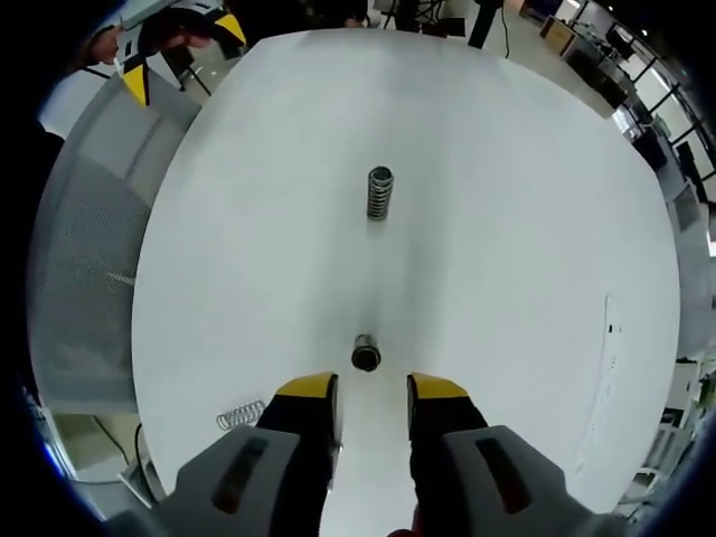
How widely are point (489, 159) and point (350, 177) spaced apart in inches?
5.74

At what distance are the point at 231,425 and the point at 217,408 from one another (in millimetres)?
20

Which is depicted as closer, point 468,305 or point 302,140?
point 468,305

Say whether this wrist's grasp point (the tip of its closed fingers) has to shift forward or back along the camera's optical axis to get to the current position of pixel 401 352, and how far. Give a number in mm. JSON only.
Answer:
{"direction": "forward", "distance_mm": 46}

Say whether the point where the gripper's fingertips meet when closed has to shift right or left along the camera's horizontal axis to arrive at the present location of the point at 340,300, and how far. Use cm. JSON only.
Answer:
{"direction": "left", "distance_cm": 2.5}

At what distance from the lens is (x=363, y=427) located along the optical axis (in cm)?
16.0

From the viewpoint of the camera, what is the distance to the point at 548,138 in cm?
21.7

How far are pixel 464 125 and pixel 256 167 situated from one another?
0.735 ft

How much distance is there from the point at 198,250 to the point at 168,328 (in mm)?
86

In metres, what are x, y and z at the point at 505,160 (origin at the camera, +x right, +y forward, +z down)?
(0.148, 0.204, -0.122)

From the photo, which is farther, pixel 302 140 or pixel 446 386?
pixel 302 140

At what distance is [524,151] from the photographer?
20.8cm

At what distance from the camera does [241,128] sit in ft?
0.673

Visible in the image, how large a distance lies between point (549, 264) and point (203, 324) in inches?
13.09

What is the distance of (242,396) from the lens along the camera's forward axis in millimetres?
161

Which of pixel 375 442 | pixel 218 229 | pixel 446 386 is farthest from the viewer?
pixel 218 229

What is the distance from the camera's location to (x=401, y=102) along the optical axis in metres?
0.213

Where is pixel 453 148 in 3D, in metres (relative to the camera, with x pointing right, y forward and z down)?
(0.086, 0.203, -0.126)

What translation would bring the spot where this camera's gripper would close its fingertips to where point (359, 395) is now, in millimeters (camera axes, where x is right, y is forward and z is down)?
(-10, 39, 32)

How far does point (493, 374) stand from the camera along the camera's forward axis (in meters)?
0.169

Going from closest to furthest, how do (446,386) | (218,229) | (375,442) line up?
(446,386) → (375,442) → (218,229)

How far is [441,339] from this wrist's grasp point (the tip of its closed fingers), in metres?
0.072

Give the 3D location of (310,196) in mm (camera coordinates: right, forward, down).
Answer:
(-49, 190, -66)

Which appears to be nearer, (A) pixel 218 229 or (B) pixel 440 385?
(B) pixel 440 385

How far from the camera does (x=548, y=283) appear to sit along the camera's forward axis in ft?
0.600

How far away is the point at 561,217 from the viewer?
196 millimetres

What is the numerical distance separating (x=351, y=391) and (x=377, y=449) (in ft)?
0.196
